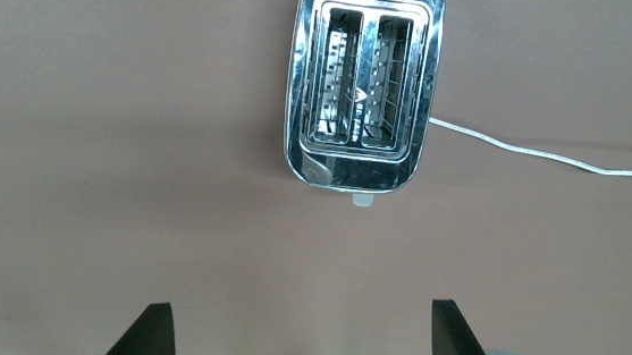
### Approach-axis distance from fingertips to the toaster, please. (Unit: metres)
0.313 m or so.

### Alignment to the toaster, two components please: lateral and vertical. (Unit: metres)
You'd go 0.050 m to the right and 0.092 m up.

